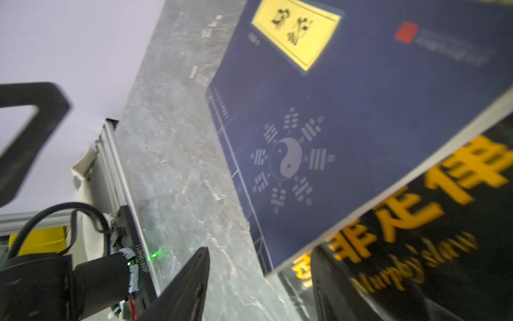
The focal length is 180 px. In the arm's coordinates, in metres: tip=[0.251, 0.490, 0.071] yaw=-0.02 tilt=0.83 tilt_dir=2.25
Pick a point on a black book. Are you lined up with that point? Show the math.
Black book: at (433, 222)
Where the gripper would land if it went straight down: (269, 250)
Offset right in the picture ≈ 0.076 m
Offset up in the picture ≈ 0.020 m
Picture right, in the arm's axes = (cos(yaw), sin(yaw)) = (cos(-0.02), sin(-0.02)) = (1.000, -0.020)
Picture up, in the arm's axes = (-sin(yaw), cos(yaw)) = (0.020, 1.000)
Move = offset right × picture right + offset up × picture up = 0.076 × (1.000, -0.020) + 0.020 × (0.020, 1.000) = (0.076, 0.018) m
Goal = tip + move = (0.251, 0.490) + (0.076, 0.018) = (0.327, 0.508) m
Length of the move = √(0.076² + 0.018²) = 0.078 m
Lined up (within 0.02 m)? 0.078 ≥ 0.02, so no
